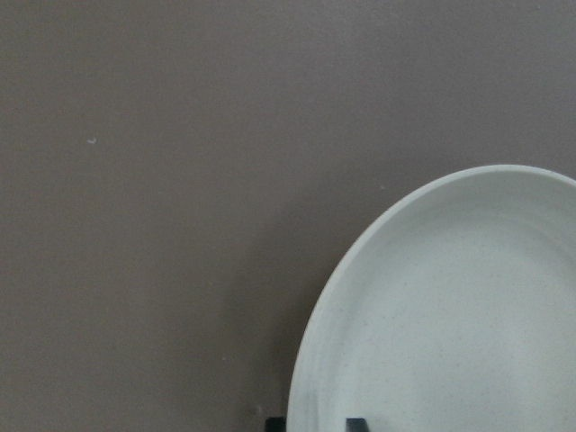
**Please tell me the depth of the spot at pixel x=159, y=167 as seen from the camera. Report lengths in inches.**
6.4 in

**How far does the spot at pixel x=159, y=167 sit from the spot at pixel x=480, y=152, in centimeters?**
15.0 cm

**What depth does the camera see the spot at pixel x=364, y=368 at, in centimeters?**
17.1 cm

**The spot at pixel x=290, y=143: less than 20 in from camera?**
yes

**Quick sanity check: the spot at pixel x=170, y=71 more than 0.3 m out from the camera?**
no

